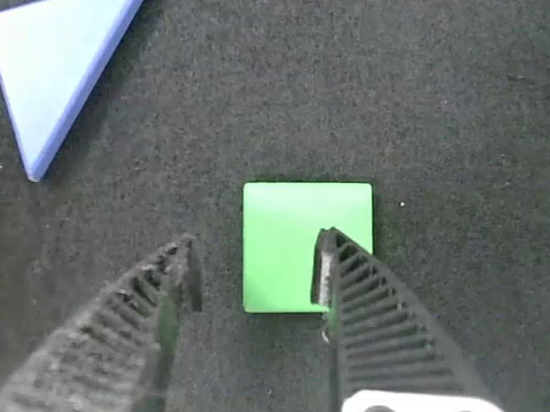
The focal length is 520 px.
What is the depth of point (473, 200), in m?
0.15
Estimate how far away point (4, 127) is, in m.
0.15
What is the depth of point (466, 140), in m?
0.15
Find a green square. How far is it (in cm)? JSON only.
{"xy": [299, 243], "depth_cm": 14.4}
